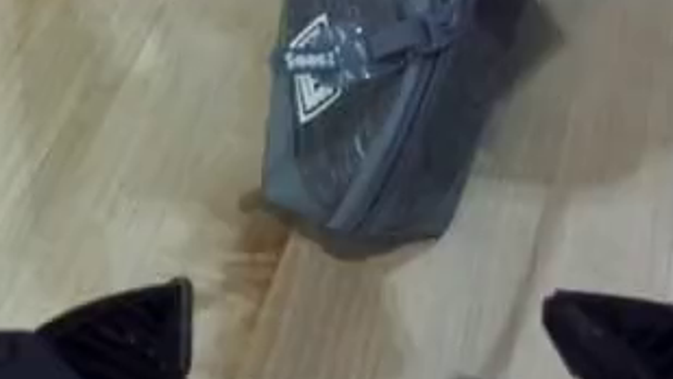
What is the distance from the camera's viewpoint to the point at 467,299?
1.022 ft

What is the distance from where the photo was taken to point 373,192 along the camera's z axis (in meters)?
0.28

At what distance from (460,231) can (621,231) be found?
63 millimetres

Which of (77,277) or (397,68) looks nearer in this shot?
(397,68)

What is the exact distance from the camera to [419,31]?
10.07 inches

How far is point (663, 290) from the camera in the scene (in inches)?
12.76

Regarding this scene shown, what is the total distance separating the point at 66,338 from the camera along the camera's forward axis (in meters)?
0.16

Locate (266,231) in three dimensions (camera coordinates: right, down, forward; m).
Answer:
(-0.028, 0.017, 0.313)

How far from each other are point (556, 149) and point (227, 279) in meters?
0.15

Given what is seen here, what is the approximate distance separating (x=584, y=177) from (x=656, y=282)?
4.9cm

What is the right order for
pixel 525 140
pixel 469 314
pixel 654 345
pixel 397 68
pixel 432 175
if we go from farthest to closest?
pixel 525 140 → pixel 469 314 → pixel 432 175 → pixel 397 68 → pixel 654 345

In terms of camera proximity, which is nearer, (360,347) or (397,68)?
(397,68)

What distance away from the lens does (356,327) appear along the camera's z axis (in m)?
0.30

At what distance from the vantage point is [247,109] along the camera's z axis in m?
0.34

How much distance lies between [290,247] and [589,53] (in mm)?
163

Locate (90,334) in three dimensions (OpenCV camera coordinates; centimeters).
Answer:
(-5.1, 3.0, 16.0)

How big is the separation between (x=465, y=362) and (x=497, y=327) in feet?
0.06

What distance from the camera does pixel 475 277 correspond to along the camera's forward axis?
0.32m

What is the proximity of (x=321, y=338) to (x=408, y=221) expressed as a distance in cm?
5.4

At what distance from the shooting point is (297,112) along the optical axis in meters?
0.29

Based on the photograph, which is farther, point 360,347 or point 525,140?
point 525,140

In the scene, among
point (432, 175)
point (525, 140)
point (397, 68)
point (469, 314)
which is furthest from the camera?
point (525, 140)

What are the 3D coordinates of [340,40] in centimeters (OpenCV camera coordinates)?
(0.1, -5.1, 28.0)
